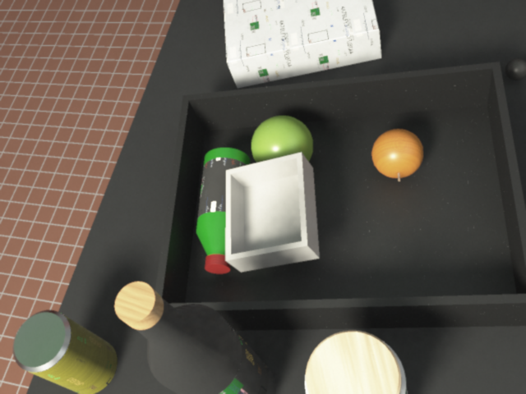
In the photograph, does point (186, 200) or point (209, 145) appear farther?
point (209, 145)

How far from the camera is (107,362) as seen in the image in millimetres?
703

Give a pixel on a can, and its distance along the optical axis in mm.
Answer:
(64, 353), 623 mm

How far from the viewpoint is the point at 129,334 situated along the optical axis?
747 mm

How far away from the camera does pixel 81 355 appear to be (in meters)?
0.65

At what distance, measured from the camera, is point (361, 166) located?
0.79 m

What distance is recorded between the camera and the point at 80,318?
773mm

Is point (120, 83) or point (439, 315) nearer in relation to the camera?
point (439, 315)

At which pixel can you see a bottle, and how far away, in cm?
(216, 205), 73.4 cm

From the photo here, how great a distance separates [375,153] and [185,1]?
473 millimetres

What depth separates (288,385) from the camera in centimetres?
67.4

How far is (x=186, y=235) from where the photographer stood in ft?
2.52

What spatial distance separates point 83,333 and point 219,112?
0.34 metres

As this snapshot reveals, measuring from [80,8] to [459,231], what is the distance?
1.97 metres

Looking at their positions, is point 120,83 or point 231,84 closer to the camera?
point 231,84

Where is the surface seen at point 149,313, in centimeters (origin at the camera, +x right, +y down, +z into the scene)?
(-7.8, 8.1, 42.1)

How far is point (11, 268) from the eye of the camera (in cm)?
178.8

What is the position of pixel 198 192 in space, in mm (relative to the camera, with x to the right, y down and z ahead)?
(-87, -6, 822)

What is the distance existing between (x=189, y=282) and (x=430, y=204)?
0.31 m
